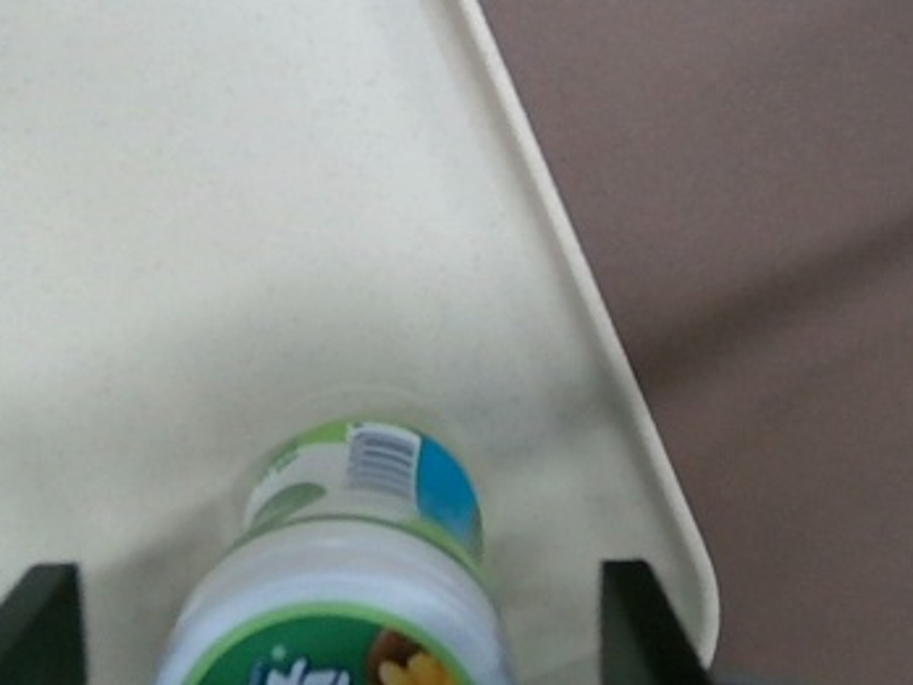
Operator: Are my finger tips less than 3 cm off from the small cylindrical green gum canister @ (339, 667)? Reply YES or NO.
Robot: YES
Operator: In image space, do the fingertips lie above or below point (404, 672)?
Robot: above
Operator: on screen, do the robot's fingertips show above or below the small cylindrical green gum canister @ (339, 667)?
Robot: above
